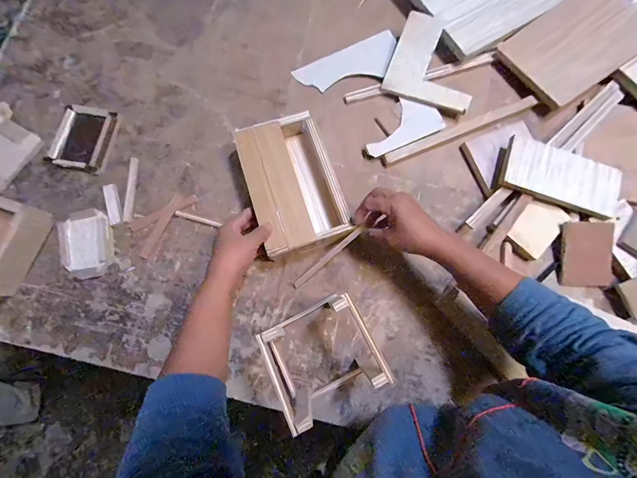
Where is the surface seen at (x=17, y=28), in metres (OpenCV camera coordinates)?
(-0.583, -0.407, 0.576)

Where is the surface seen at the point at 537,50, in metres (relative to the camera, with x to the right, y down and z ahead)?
(0.425, -0.366, 0.578)

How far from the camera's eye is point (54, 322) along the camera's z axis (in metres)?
0.471

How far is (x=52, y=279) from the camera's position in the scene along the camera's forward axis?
48.0 centimetres

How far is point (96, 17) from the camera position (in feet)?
1.936

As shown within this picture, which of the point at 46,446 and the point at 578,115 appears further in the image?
the point at 578,115

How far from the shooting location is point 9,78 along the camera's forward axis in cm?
54.9

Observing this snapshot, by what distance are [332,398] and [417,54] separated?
2.032 feet

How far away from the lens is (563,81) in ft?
1.789

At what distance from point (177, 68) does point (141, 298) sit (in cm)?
43.4

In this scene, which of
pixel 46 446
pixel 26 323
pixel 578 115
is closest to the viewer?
pixel 46 446

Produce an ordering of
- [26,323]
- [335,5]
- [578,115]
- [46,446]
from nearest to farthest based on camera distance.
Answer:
[46,446] → [26,323] → [578,115] → [335,5]

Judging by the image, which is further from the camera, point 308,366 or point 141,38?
point 141,38

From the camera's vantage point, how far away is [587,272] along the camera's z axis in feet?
1.631

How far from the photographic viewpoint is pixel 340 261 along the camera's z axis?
1.640 feet

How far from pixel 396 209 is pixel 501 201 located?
225mm

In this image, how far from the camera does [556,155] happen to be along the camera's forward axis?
497mm

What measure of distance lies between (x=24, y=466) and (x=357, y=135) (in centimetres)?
60.1

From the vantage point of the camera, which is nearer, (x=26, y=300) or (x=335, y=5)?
(x=26, y=300)

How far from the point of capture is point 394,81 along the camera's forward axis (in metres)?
0.554

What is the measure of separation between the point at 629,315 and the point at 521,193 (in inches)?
9.99

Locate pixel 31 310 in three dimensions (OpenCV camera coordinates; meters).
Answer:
(-0.456, 0.114, 0.472)

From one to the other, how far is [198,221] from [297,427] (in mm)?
347
